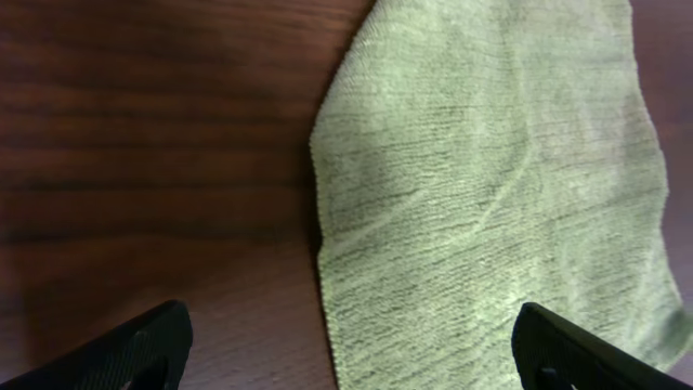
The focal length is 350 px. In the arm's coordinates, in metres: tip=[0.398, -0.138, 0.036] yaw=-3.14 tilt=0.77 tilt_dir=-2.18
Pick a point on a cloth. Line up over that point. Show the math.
Cloth: at (489, 161)
Spot straight below the gripper: (286, 298)
Gap right in the picture ~ 0.116 m
Gap up in the picture ~ 0.070 m
Picture right, in the arm's axes = (cos(yaw), sin(yaw)) = (cos(-3.14), sin(-3.14)) = (-1.000, -0.002)
Picture up, in the arm's axes = (-sin(yaw), cos(yaw)) = (0.002, -1.000)
Move = gap right * picture right + gap up * picture up = 0.116 * (-1.000, -0.002) + 0.070 * (0.002, -1.000) = (-0.116, -0.070) m
Target = tip + move = (0.398, -0.138) + (-0.116, -0.070) = (0.282, -0.208) m
Distance to move = sqrt((-0.116)**2 + (-0.070)**2) = 0.135 m
Already lined up (within 0.02 m)? 0.135 >= 0.02, so no
